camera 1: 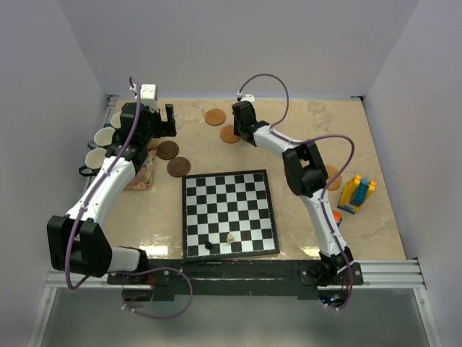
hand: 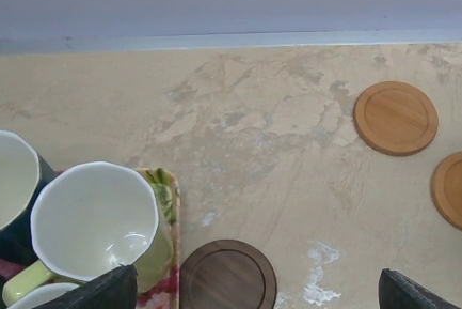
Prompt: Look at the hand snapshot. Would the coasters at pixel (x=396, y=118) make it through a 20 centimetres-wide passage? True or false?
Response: true

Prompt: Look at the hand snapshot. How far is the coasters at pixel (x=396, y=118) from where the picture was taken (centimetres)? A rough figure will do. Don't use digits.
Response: forty-four centimetres

